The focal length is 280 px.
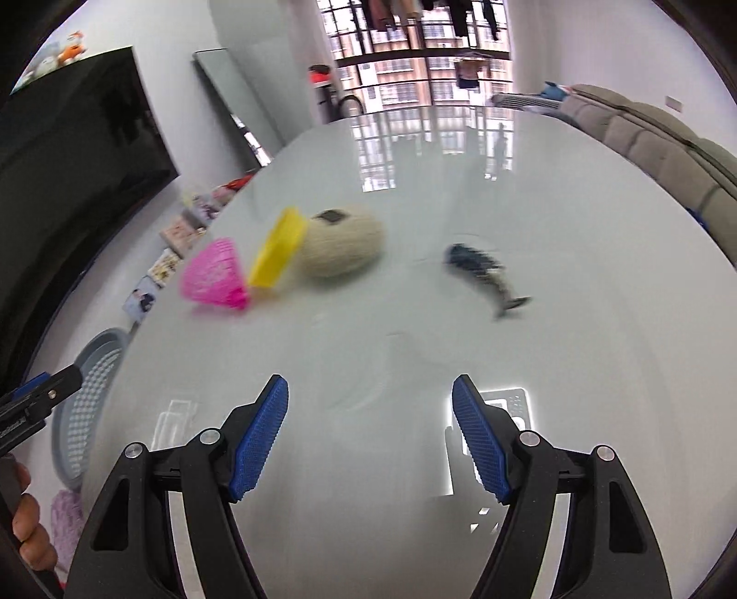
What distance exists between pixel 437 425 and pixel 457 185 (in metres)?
0.271

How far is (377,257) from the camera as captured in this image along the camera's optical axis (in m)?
0.228

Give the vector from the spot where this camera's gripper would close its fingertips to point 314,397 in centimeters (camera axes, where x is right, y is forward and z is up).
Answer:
(-3.3, 2.7, -1.1)

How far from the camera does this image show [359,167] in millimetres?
385

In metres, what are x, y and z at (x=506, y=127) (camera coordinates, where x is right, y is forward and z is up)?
(0.305, 0.477, 0.413)

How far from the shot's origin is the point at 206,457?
62mm

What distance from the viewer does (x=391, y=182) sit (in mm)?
328

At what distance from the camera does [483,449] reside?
0.077 m

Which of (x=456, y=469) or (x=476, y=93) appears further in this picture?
(x=476, y=93)

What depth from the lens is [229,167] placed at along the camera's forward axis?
5.005 ft

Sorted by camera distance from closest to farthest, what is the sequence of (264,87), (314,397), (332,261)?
(314,397), (332,261), (264,87)

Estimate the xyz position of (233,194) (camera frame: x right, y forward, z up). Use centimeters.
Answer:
(-76.1, 136.2, 67.1)

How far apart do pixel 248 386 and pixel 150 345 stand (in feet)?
0.473

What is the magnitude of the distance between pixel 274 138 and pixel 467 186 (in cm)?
202.7

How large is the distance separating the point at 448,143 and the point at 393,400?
1.492ft

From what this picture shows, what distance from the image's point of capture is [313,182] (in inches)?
14.87

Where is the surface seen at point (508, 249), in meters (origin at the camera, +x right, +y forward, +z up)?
(0.113, 0.208, 0.052)

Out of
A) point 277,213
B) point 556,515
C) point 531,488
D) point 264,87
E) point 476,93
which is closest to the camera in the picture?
point 531,488

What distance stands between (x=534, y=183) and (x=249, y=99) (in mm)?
2028

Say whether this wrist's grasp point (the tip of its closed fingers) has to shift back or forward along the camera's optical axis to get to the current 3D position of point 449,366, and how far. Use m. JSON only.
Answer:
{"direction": "forward", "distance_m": 0.024}

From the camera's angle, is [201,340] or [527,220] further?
[527,220]

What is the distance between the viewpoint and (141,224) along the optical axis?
890mm

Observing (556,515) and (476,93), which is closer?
(556,515)

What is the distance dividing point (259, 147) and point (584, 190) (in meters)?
1.885

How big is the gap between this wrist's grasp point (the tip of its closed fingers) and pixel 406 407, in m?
0.025

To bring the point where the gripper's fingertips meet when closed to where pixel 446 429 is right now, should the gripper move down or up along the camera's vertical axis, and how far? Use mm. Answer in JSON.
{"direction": "down", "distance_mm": 21}

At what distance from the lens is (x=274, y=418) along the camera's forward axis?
0.315ft
